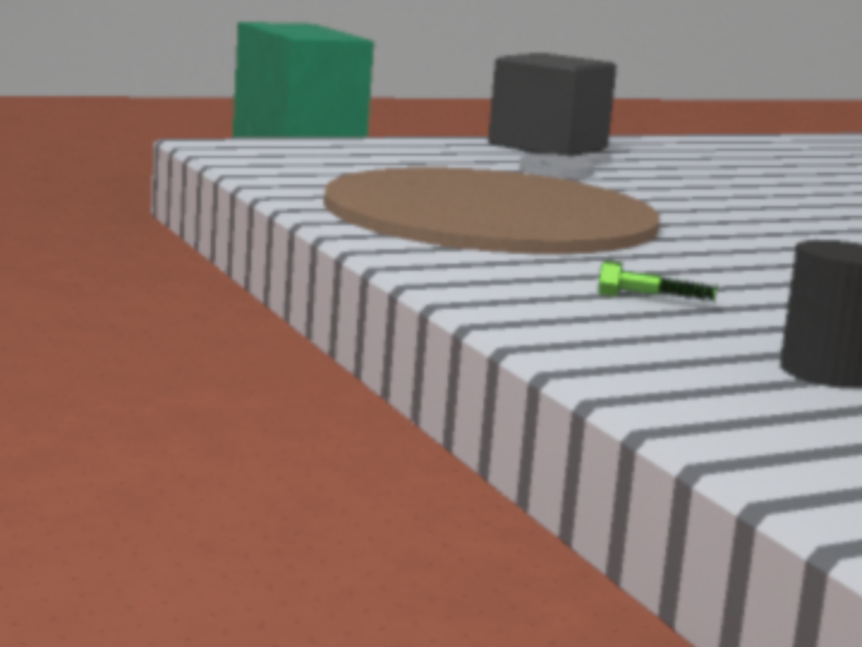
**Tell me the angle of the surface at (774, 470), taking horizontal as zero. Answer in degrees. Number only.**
0

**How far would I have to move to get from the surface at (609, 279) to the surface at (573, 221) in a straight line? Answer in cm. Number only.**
7

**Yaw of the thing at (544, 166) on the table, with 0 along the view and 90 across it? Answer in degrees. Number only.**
37

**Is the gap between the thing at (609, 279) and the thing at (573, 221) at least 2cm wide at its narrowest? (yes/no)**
Yes

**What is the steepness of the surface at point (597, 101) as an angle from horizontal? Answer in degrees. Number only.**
90

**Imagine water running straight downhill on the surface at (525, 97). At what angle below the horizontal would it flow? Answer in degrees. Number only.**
90

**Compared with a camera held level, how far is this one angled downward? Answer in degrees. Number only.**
17

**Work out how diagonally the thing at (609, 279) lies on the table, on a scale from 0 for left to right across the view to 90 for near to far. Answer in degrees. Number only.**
15

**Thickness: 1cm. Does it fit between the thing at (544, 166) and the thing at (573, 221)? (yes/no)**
Yes

